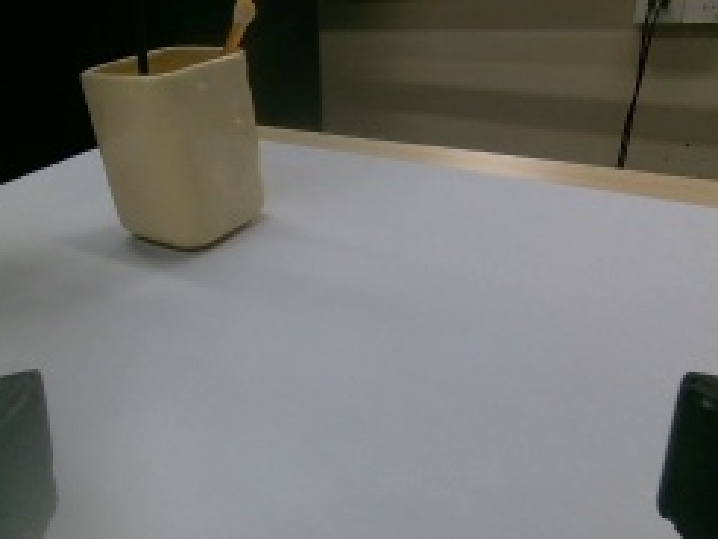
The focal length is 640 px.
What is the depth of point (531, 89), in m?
1.418
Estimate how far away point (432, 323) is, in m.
0.316
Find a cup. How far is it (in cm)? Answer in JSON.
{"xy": [177, 112], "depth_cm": 36.3}
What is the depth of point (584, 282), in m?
0.329
